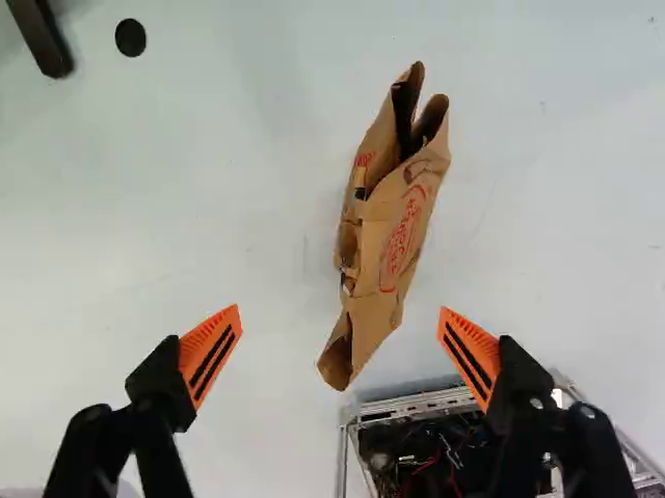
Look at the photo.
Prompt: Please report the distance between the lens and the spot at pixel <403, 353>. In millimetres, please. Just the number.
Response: 671

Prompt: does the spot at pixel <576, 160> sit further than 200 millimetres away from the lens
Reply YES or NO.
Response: YES

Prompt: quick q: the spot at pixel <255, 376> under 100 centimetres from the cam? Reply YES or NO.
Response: YES

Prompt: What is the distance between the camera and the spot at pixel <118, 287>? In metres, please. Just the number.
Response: 0.655

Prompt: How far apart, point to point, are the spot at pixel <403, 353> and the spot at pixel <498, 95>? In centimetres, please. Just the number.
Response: 63.1

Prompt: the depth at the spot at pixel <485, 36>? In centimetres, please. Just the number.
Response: 47.6

